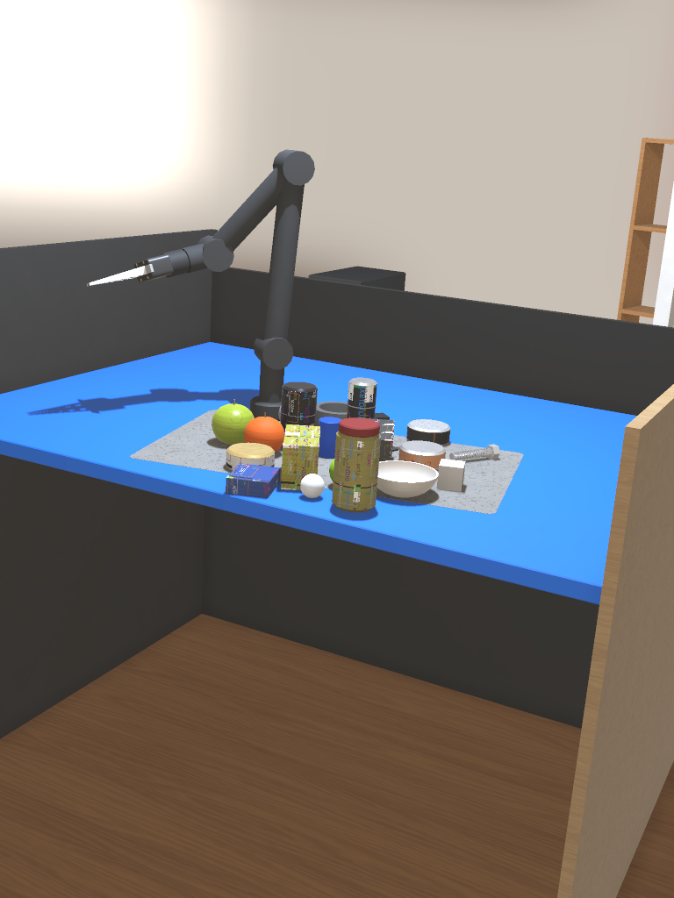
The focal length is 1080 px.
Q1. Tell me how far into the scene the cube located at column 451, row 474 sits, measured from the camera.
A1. about 1.86m

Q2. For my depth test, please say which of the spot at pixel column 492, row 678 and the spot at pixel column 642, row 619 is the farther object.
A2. the spot at pixel column 492, row 678

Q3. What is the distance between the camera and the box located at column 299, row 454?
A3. about 1.80m

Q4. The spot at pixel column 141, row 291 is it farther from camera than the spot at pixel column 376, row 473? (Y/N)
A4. Y

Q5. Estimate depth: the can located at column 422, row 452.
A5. about 1.95m

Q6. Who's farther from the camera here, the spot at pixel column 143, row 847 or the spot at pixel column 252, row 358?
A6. the spot at pixel column 252, row 358

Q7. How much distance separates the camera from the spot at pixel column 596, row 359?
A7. about 2.48m

